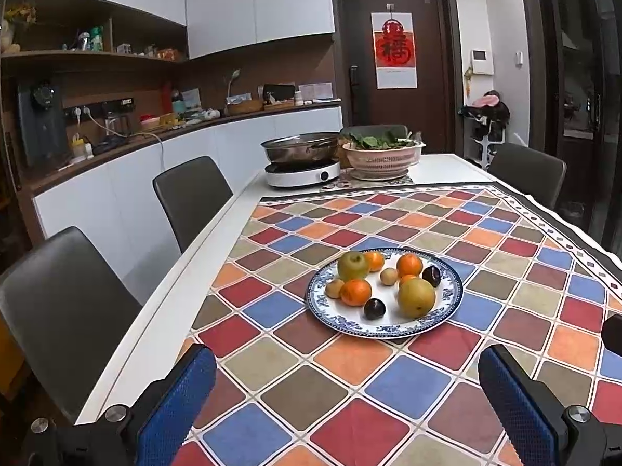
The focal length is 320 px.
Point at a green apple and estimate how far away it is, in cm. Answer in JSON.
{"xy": [354, 264], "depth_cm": 45.1}
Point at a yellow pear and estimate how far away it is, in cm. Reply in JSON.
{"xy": [416, 296], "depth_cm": 37.7}
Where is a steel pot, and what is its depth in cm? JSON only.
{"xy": [303, 153], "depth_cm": 90.9}
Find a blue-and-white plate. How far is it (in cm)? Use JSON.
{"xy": [447, 306], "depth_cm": 39.0}
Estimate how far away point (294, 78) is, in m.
2.04
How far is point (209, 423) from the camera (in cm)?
26.8
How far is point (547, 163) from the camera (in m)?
0.79
